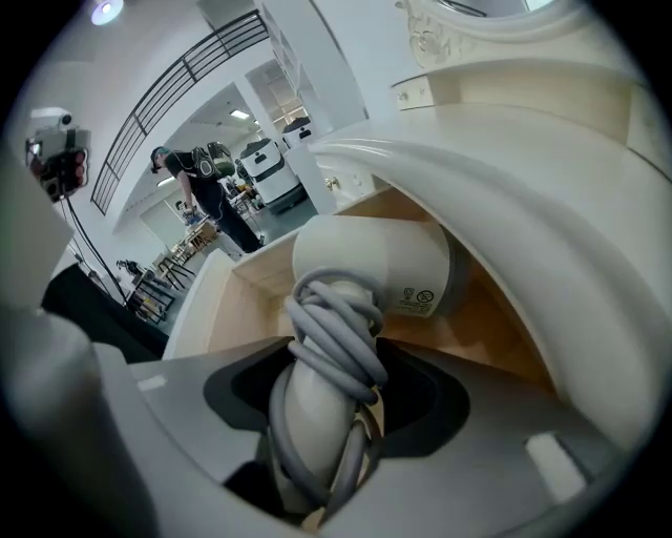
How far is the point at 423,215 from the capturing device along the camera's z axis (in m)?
0.185

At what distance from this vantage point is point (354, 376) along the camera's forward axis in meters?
0.068

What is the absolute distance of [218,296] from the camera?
5.86 inches

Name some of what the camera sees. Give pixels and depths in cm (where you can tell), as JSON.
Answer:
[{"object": "hair dryer", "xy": [366, 264], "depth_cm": 10.9}, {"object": "grey cord", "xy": [336, 327]}]

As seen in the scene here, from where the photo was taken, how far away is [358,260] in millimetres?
110

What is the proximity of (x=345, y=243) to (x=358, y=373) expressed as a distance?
0.081 metres

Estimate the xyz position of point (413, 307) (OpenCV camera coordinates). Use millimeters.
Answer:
(57, 31, 110)

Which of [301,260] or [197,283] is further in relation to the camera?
[197,283]

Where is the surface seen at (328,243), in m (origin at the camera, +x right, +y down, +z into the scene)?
(-0.006, -0.016, 0.113)

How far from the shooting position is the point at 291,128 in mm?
1800

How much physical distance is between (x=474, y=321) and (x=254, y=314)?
246 millimetres

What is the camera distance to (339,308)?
82mm

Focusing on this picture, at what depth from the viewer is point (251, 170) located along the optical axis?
188.4 cm

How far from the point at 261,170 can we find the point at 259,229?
0.910 m

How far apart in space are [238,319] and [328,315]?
0.141 m

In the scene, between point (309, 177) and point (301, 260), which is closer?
point (301, 260)

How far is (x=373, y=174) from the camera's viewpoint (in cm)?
17.6

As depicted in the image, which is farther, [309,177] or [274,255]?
[309,177]
